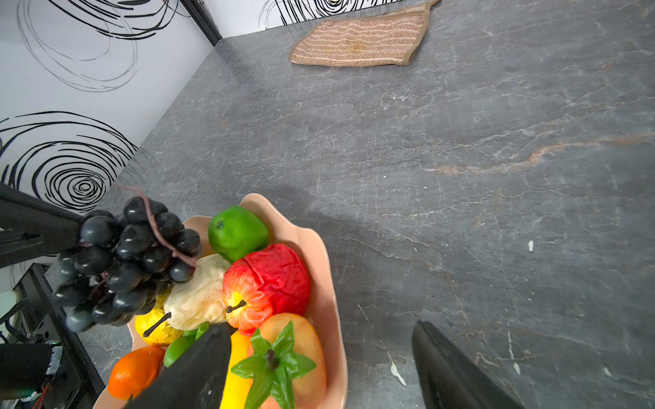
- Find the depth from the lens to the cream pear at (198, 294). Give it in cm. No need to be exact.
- 20 centimetres
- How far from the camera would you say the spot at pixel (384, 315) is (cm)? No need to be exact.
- 21 centimetres
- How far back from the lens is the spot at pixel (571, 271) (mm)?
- 176 millimetres
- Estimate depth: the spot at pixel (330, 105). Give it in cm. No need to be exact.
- 37 centimetres
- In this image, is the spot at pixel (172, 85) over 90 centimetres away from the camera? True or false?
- False
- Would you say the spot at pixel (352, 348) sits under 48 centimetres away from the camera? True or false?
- True
